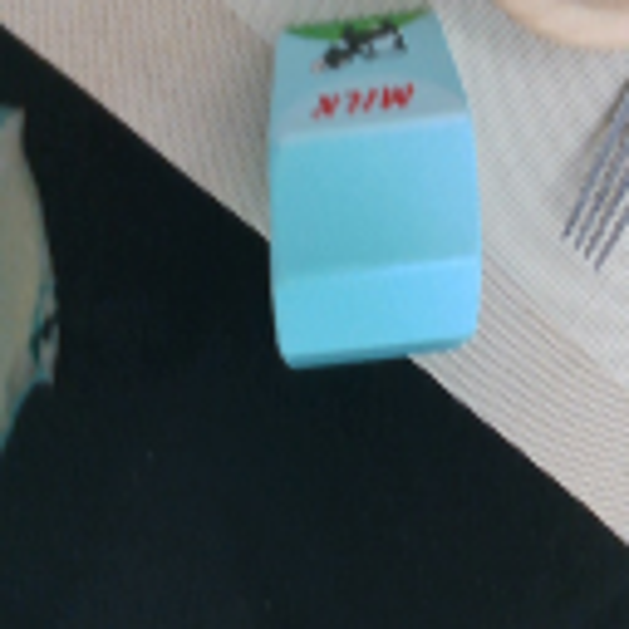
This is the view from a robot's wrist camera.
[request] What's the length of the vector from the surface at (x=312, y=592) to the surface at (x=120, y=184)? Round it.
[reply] 15 cm
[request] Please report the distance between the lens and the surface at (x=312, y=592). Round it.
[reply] 27 cm
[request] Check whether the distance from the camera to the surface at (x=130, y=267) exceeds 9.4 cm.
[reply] yes
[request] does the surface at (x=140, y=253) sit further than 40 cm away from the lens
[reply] no
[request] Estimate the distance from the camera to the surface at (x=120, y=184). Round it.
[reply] 21 cm
